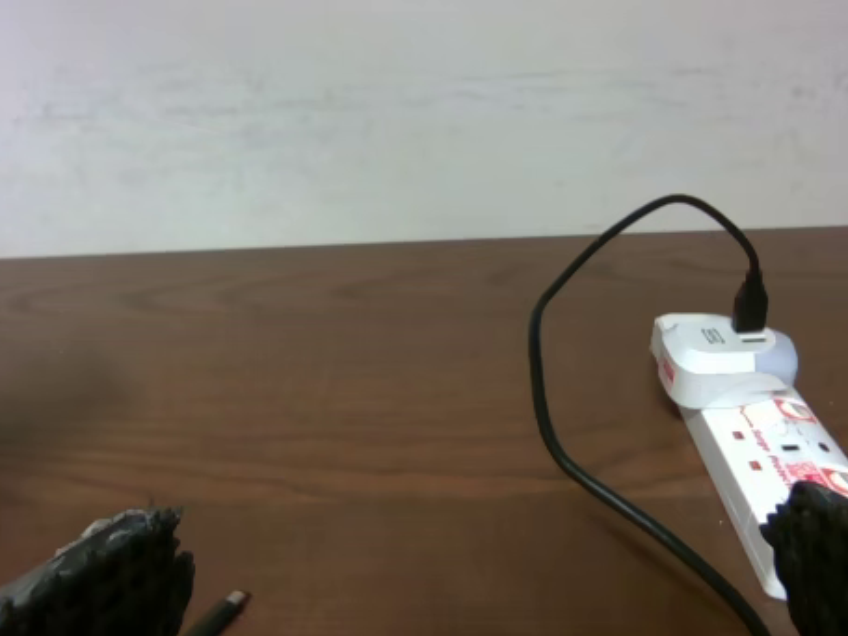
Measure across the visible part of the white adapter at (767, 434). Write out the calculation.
Actual size ~ 6.2 cm
Edges: (705, 466), (811, 412)
Size in pixels = sqrt((811 - 705)**2 + (466 - 412)**2) = 119 px
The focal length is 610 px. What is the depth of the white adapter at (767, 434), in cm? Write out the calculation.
Distance = focal length * actual size / size in pixels = 610 * 6.2 / 119 = 31.8 cm
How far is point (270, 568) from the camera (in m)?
0.29
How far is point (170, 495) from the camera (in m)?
0.33
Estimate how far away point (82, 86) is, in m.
0.55
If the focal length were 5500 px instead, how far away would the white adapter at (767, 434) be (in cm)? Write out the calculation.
Distance = focal length * actual size / size in pixels = 5500 * 6.2 / 119 = 286.6 cm
